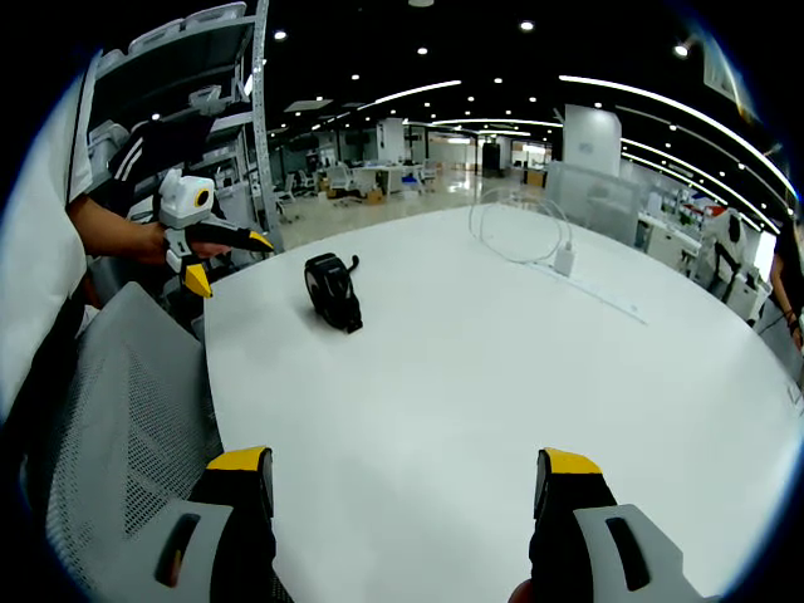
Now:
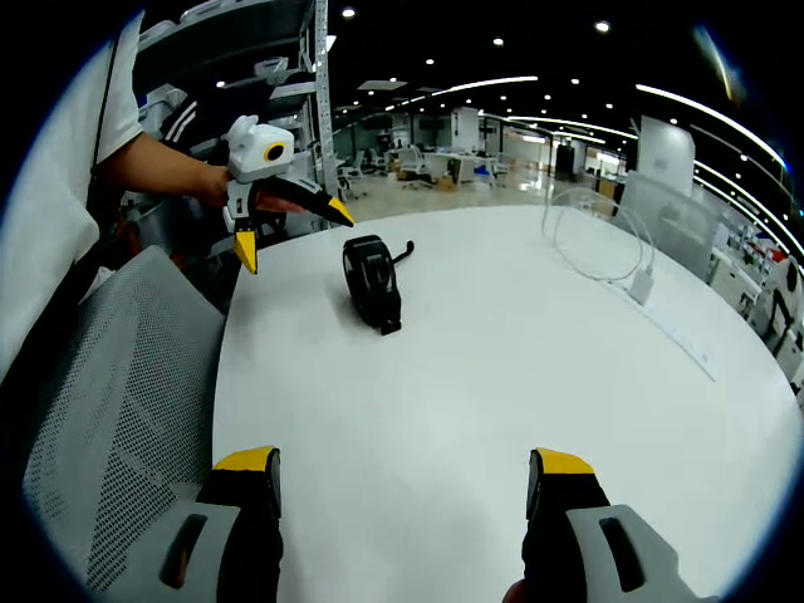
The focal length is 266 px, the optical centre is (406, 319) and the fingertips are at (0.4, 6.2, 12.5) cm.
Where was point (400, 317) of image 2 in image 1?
[361, 316]
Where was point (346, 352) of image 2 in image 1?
[317, 355]
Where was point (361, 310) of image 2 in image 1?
[326, 316]
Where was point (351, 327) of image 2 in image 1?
[318, 332]
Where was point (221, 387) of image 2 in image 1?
[218, 398]
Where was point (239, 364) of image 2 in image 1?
[227, 380]
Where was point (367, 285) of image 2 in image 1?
[331, 294]
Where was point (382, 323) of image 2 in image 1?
[347, 323]
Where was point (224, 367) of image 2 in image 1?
[215, 384]
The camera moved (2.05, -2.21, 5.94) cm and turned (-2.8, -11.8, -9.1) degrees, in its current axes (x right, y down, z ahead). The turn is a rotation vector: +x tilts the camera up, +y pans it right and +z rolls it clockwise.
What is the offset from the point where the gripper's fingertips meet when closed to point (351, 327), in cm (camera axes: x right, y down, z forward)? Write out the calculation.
In image 1: (318, 332)
Lens distortion: too large to triangulate
Estimated depth ≈ 29.2 cm
Right of the camera = (x - centre x) · depth / focal length = (351 - 406) · 29.2 / 266 = -6.0 cm
Down from the camera = (y - centre y) · depth / focal length = (327 - 319) · 29.2 / 266 = 0.9 cm
Offset = (right, down, depth) - fingertips = (-6.0, 0.9, 29.2) - (0.4, 6.2, 12.5) = (-6.4, -5.3, 16.7) cm
Is that point where the fingertips would close? no
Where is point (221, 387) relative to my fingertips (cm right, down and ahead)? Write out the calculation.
In image 1: (218, 398)
Lens distortion: too large to triangulate
Estimated depth ≈ 22.1 cm
Right of the camera ≈ -19.1 cm
Down from the camera ≈ 7.0 cm
Offset = (right, down, depth) - fingertips = (-19.1, 7.0, 22.1) - (0.4, 6.2, 12.5) = (-19.5, 0.8, 9.6) cm
Is that point where the fingertips would close? no
